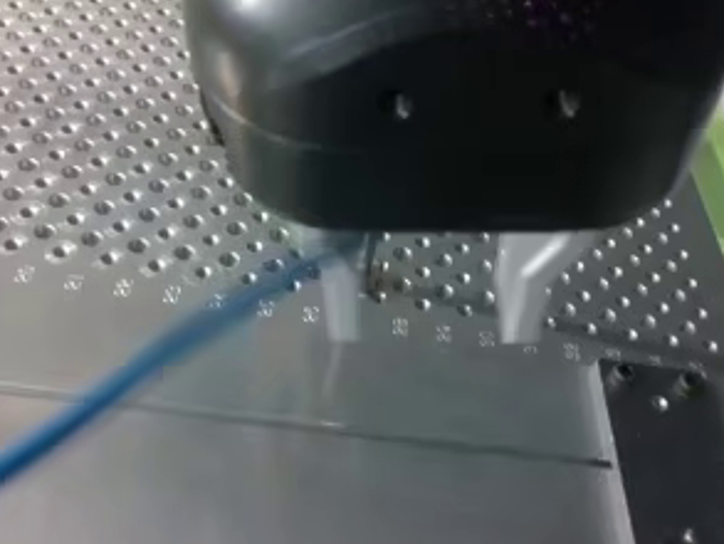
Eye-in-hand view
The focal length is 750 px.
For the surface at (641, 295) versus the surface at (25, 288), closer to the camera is the surface at (25, 288).
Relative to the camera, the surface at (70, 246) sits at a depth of 0.332 m.
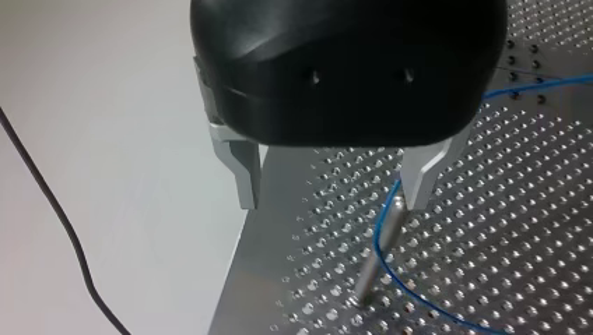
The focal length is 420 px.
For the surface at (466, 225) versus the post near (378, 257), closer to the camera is the post near (378, 257).
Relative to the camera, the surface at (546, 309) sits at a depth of 0.354 m.
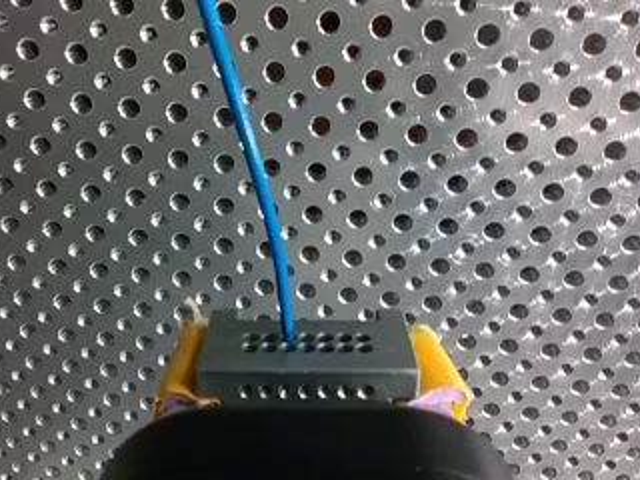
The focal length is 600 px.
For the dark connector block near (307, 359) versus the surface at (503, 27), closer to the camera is the dark connector block near (307, 359).
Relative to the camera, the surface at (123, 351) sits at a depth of 0.308 m.
